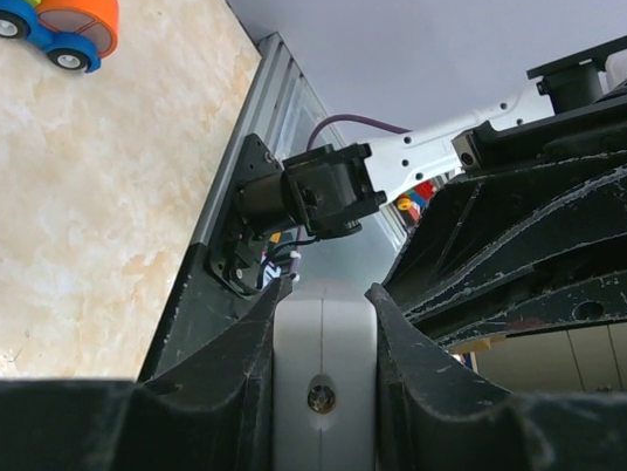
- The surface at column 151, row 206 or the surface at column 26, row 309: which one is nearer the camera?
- the surface at column 26, row 309
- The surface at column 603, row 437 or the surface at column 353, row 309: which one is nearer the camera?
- the surface at column 603, row 437
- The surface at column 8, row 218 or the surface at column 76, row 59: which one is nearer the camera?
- the surface at column 8, row 218
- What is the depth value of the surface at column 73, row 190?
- 0.374 metres
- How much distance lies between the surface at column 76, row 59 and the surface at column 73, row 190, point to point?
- 0.100 metres
